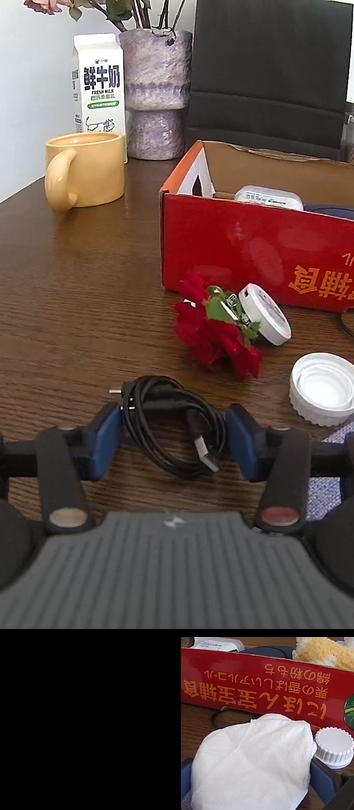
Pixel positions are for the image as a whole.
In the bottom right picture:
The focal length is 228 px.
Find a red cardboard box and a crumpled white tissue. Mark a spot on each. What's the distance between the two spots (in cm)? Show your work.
Red cardboard box: pixel (252, 683), depth: about 21.7 cm
Crumpled white tissue: pixel (252, 757), depth: about 12.4 cm
Offset in the image plane: about 5.0 cm
Depth offset = 21.7 - 12.4 = 9.3 cm
Straight-line distance = sqrt(offset in the image plane^2 + depth offset^2) = sqrt(5.0^2 + 9.3^2) = 10.6 cm
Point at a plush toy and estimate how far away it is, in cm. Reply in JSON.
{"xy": [341, 653], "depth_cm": 23.1}
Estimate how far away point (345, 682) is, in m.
0.185
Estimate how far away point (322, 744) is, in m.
0.186
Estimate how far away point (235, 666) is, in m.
0.211
